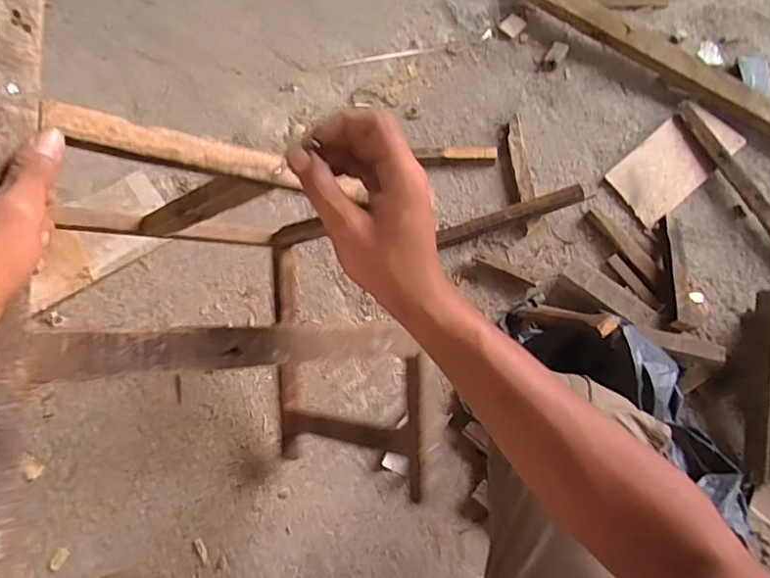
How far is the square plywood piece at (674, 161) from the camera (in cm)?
101.8
